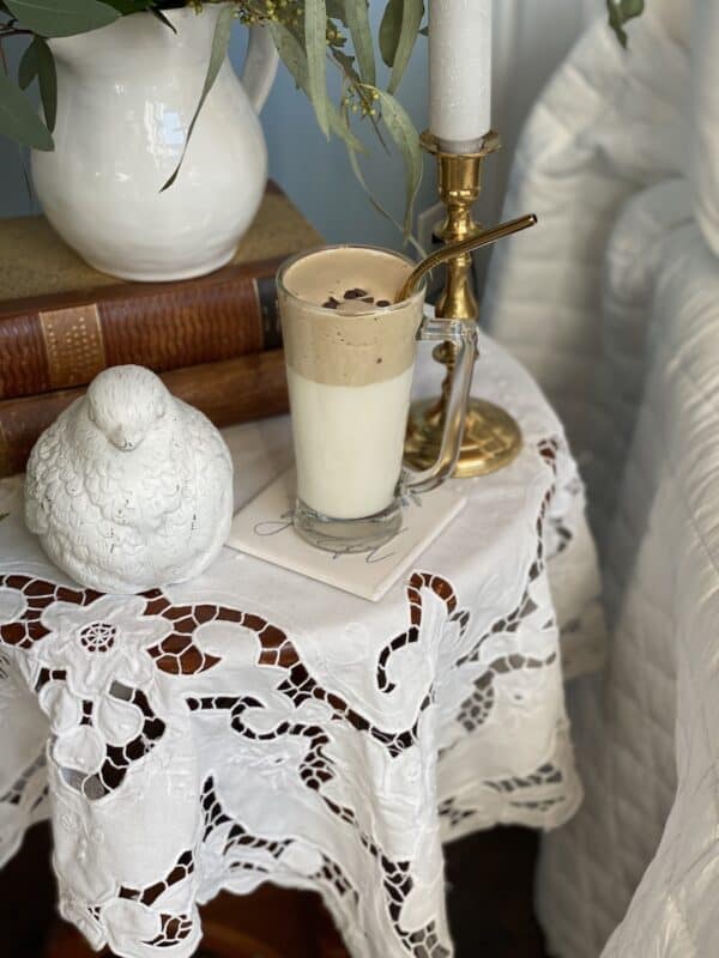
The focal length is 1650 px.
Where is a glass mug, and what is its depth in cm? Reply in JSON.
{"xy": [361, 392], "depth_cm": 83.8}
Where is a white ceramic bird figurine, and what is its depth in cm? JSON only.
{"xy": [131, 485], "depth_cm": 80.9}
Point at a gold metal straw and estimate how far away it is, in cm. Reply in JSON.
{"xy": [461, 250], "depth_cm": 82.7}
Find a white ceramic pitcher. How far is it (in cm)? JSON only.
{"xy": [147, 146], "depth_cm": 88.5}
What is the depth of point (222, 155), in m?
0.908
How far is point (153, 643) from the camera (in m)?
0.824
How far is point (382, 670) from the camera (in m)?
0.838
